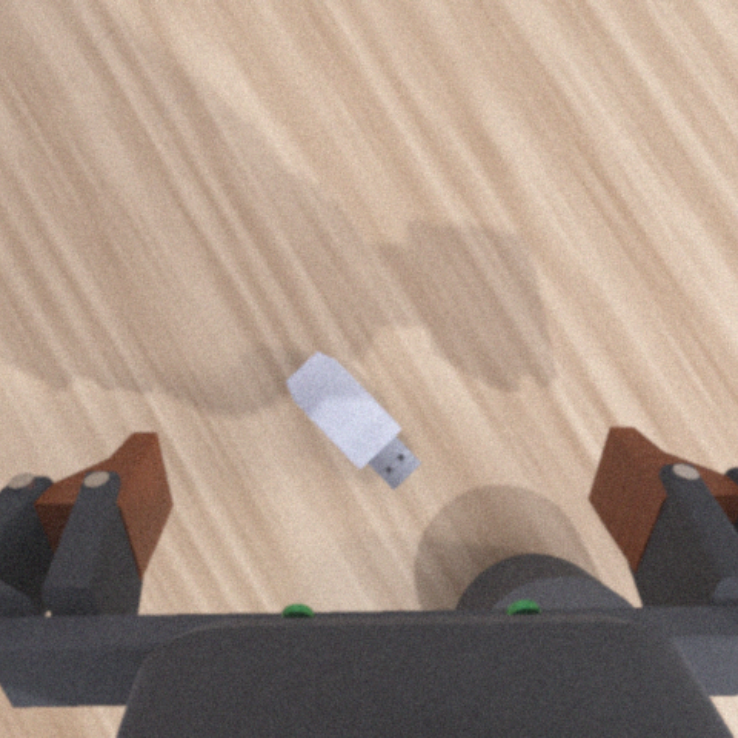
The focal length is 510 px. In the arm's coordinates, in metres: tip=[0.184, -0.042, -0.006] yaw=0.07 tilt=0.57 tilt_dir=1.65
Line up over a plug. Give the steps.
Plug: at (351, 418)
Where the gripper would land: (375, 456)
Gap right in the image ≈ -0.007 m
Gap up in the image ≈ 0.012 m
Image right, in the arm's axes = (cos(yaw), sin(yaw)) = (cos(0.07), sin(0.07)) = (0.998, 0.070)
Image up, in the arm's axes = (-sin(yaw), cos(yaw)) = (-0.070, 0.998)
Move = gap right * image right + gap up * image up = -0.007 * (0.998, 0.070) + 0.012 * (-0.070, 0.998) = (-0.008, 0.011) m
Target = tip + move = (0.184, -0.042) + (-0.008, 0.011) = (0.176, -0.031) m
Length of the move = sqrt((-0.008)^2 + 0.011^2) = 0.014 m
Lined up to begin with (within 0.02 m)? 0.014 < 0.02, so yes
